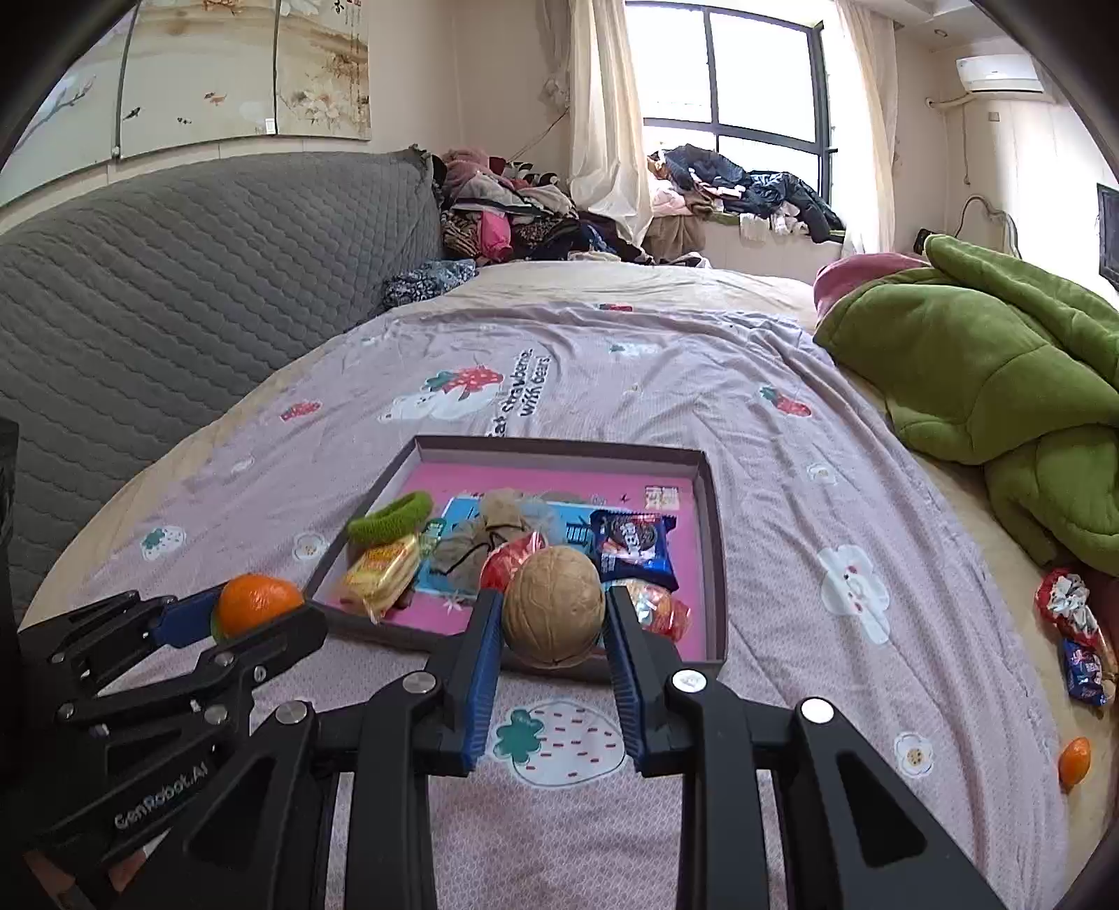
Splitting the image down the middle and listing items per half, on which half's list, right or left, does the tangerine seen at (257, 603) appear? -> left
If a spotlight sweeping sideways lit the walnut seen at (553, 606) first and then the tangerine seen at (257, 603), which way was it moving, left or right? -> left
